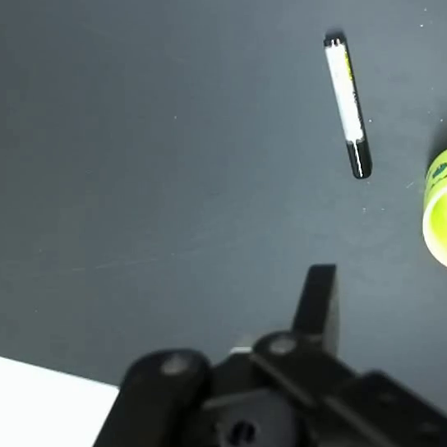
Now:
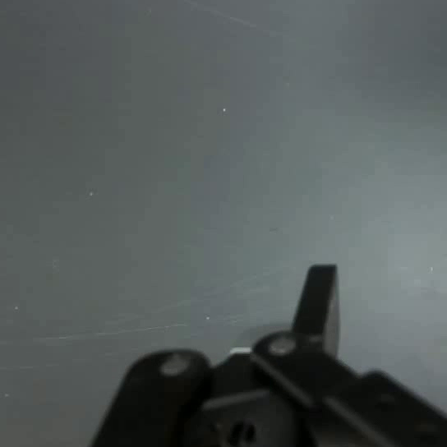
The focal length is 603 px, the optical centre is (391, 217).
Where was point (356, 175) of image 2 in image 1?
[263, 158]
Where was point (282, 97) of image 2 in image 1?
[211, 109]
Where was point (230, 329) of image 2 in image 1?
[189, 262]
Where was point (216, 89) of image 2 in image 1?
[167, 104]
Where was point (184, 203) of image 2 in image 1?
[150, 178]
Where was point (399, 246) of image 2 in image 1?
[295, 204]
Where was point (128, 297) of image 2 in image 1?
[115, 242]
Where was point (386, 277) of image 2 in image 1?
[288, 224]
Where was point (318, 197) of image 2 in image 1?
[239, 173]
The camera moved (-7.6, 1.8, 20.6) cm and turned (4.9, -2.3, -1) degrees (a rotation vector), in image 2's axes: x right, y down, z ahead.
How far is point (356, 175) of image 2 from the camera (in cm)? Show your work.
In image 1: (263, 158)
Lens distortion: small
Corrected for the turn = (263, 158) rotated by (-4.9, 2.3, 1) degrees = (289, 208)
Disparity in x = 289 − 356 = -67 px
Pixels from centre = 289 − 391 = -102 px
Depth = (focal length × move right − pixels from centre × move ahead) / disparity = (603 × (-7.6) − (-102) × 20.6) / (-67) = (-4582.8 − (-2101.2)) / (-67) = -2481.6 / (-67) = 37.0 cm
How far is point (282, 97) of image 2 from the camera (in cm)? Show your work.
In image 1: (211, 109)
Lens distortion: small
Corrected for the turn = (211, 109) rotated by (-4.9, 2.3, 1) degrees = (240, 160)
Disparity in y = 160 − 97 = 63 px
Pixels from centre = 160 − 217 = -57 px
Depth = (focal length × move down − pixels from centre × move ahead) / disparity = (603 × 1.8 − (-57) × 20.6) / 63 = (1085.4 − (-1174.2)) / 63 = 2259.6 / 63 = 35.9 cm
